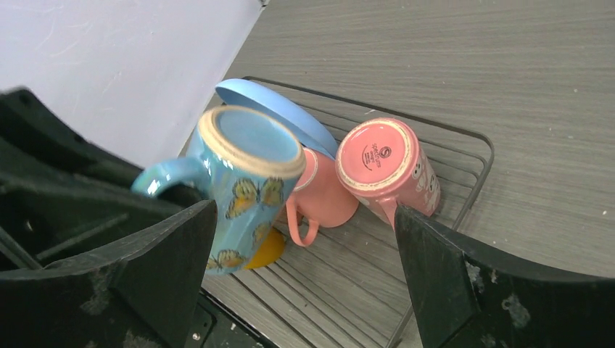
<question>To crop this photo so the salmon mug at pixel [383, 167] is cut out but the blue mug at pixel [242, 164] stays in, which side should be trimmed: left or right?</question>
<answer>right</answer>
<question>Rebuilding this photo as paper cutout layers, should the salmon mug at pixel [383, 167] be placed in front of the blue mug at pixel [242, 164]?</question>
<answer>no</answer>
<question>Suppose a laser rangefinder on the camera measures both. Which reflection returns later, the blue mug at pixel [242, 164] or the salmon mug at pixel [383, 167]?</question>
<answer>the salmon mug</answer>
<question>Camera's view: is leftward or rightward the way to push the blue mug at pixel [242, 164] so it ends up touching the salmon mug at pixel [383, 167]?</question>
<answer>rightward</answer>
